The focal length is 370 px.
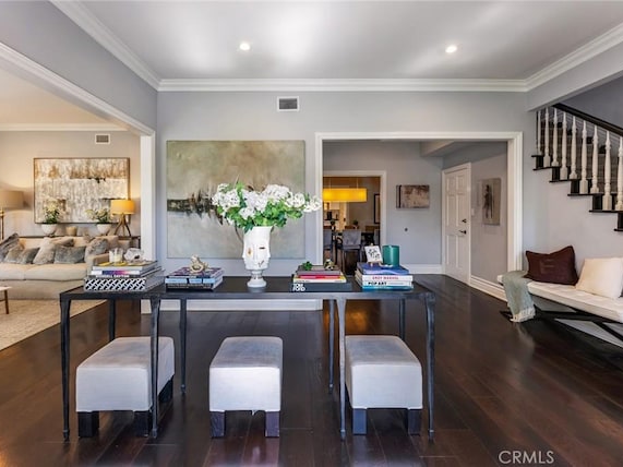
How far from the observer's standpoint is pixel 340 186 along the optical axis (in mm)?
11908

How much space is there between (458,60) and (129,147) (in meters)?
5.93

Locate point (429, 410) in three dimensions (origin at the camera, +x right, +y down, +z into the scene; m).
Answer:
(0.66, 0.99, 2.09)

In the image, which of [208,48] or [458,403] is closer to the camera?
[458,403]

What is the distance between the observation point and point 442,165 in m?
7.88

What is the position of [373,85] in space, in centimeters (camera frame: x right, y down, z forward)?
(78, -186, 469)

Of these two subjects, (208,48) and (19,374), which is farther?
(208,48)

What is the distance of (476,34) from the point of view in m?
3.49

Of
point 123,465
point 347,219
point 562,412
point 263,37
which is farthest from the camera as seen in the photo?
point 347,219

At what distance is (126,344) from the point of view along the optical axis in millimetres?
2344

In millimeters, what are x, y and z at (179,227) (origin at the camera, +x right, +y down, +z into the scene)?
(-1706, -77, 4769)

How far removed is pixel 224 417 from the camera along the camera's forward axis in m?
2.09

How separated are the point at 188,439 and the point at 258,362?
56 centimetres

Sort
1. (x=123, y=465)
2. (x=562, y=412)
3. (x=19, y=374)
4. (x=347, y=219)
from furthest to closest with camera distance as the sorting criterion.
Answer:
(x=347, y=219), (x=19, y=374), (x=562, y=412), (x=123, y=465)

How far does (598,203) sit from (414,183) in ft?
13.7

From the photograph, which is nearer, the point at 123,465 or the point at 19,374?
the point at 123,465

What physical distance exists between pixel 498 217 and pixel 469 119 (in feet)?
5.64

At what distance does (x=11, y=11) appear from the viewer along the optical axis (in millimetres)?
2349

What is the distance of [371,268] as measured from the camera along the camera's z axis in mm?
2188

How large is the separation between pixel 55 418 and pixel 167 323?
1.97 metres

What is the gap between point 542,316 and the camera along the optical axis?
157 inches

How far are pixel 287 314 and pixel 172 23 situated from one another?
10.8ft

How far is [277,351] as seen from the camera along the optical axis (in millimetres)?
2280
